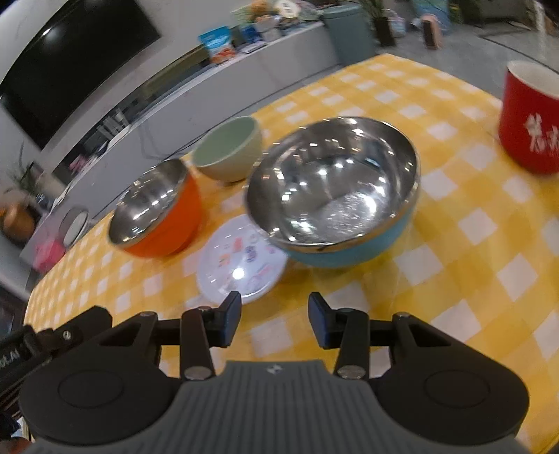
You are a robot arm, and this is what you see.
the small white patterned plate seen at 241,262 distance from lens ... 0.238 m
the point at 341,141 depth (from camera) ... 0.190 m
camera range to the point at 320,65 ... 1.335 m
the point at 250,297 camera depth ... 0.209 m
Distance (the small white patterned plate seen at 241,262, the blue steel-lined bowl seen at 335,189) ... 0.107 m
